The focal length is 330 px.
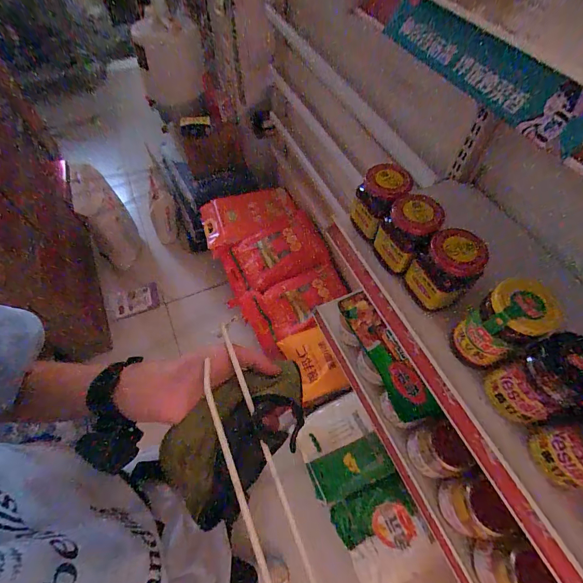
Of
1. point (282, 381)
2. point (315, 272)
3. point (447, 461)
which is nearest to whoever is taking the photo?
point (282, 381)

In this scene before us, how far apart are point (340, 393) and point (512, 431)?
0.842 m

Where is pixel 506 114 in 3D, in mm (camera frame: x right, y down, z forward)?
(339, -281, 532)

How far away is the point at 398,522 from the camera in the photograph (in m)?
0.974

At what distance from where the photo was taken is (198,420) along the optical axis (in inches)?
12.55

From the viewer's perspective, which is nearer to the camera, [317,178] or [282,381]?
[282,381]

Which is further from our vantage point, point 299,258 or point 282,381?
point 299,258

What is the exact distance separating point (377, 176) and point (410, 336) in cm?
23.7

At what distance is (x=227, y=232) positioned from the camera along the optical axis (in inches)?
62.70

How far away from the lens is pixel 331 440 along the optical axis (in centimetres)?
107.0

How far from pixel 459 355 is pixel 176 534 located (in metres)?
0.409

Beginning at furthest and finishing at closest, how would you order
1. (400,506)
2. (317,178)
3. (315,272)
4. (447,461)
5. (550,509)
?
(315,272) > (317,178) > (400,506) > (447,461) > (550,509)

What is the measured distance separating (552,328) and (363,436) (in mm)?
810

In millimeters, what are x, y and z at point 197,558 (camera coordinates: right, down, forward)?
(-106, 301, 377)

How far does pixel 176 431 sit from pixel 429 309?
1.211ft

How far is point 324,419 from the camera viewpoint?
3.604ft

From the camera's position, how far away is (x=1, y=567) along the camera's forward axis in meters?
0.185

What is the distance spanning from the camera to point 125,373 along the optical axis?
1.095 feet

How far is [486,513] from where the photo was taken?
0.559 metres

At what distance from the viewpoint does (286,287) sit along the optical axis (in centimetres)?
141.8

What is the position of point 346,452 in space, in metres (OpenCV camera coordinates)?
(0.173, 0.501, 1.050)

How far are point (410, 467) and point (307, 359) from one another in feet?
1.962

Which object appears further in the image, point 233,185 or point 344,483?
point 233,185
